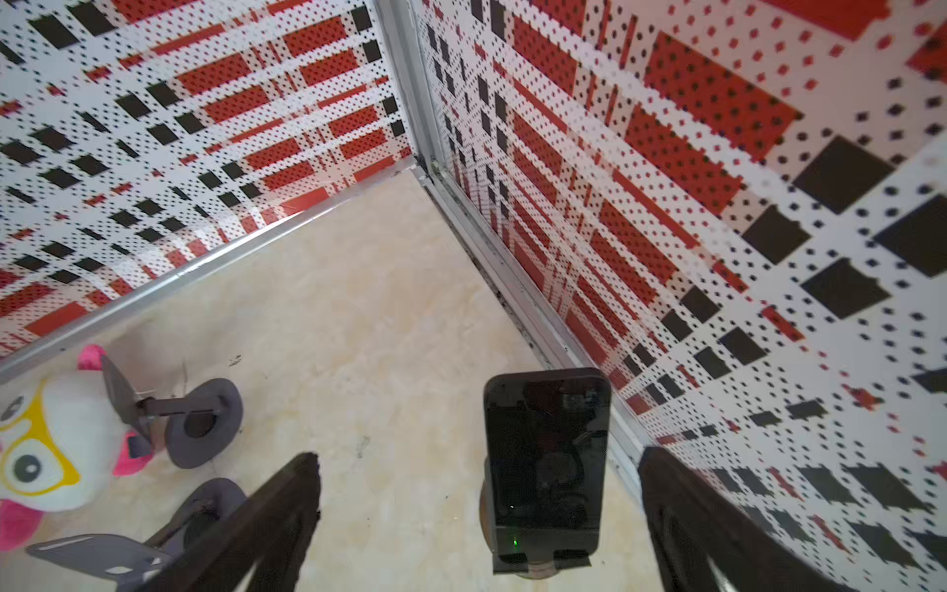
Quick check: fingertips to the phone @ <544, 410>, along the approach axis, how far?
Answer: 0.074 m more.
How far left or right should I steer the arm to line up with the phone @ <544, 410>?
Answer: 0.038 m right.
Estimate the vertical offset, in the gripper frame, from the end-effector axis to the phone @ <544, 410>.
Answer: It's 0.052 m down in the gripper's frame.
